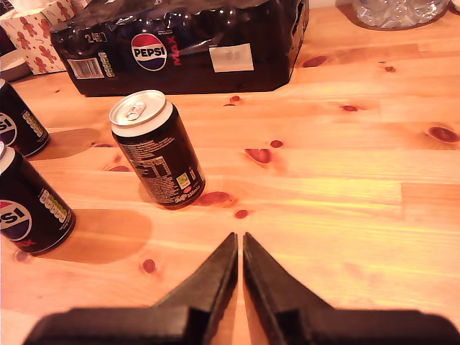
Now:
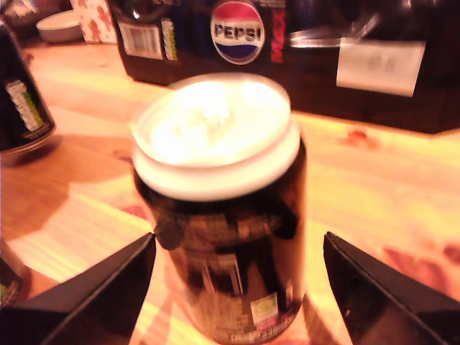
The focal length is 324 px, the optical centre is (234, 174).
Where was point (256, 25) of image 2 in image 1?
[159, 45]
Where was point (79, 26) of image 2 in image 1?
[26, 63]
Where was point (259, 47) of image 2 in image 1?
[164, 58]
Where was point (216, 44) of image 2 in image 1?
[138, 61]
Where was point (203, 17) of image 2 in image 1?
[125, 46]
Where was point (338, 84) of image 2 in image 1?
[215, 71]
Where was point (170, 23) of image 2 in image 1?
[104, 53]
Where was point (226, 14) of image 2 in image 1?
[139, 42]
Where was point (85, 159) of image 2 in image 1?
[75, 152]
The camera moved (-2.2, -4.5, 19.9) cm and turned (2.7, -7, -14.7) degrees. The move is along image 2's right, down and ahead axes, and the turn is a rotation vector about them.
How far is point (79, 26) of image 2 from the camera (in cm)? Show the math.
Same point in image 1: (26, 63)
Lens distortion: small
Without the rotation = (26, 63) rotated by (-2.7, 7, 14.7) degrees = (110, 46)
Disparity in x = 110 - 79 = 31 px
Pixels from centre = 110 - 234 = -124 px
Depth = (focal length · move right - pixels from centre · move ahead) / disparity = (324 · (-2.2) - (-124) · 19.9) / 31 = (-712.8 - (-2467.6)) / 31 = 1754.8 / 31 = 56.6 cm
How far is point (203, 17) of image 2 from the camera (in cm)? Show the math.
Same point in image 1: (125, 46)
Lens distortion: small
Without the rotation = (125, 46) rotated by (-2.7, 7, 14.7) degrees = (201, 49)
Disparity in y = 49 - 17 = 32 px
Pixels from centre = 49 - 174 = -125 px
Depth = (focal length · move down - pixels from centre · move ahead) / disparity = (324 · (-4.5) - (-125) · 19.9) / 32 = (-1458 - (-2487.5)) / 32 = 1029.5 / 32 = 32.2 cm
